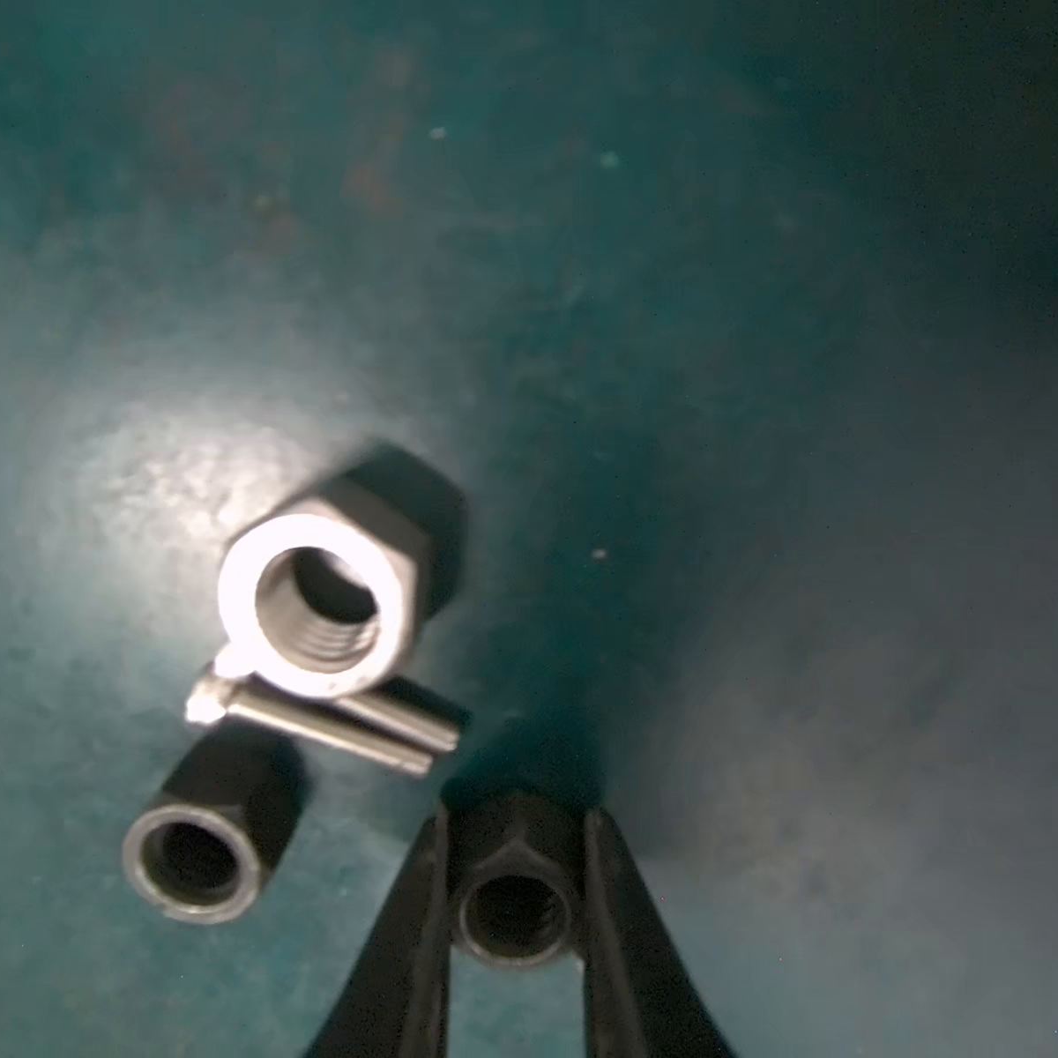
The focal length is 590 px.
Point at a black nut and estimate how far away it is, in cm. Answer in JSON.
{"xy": [208, 835], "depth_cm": 9.5}
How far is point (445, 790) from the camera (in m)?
0.096
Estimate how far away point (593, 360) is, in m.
0.077
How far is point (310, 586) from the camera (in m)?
0.087
